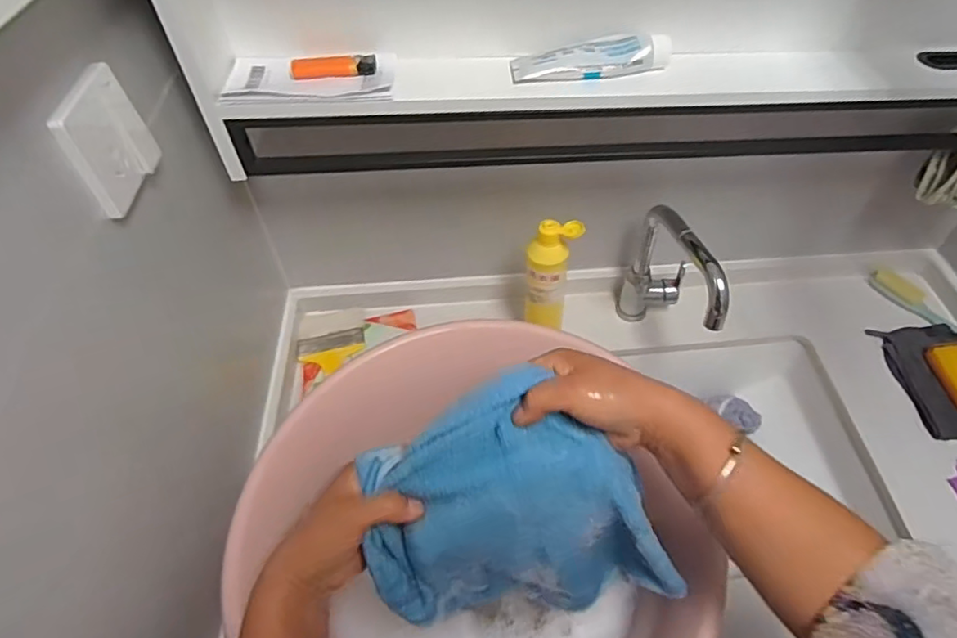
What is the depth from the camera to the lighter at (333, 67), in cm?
58.8
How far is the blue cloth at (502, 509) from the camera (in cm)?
45.0
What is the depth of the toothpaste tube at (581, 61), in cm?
60.4
